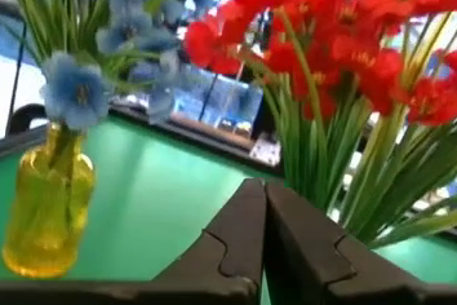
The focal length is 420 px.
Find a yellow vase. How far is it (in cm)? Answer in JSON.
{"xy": [57, 176], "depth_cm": 34.7}
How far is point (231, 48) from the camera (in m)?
0.213
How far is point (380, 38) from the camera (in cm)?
19.9
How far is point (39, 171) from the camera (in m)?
0.347
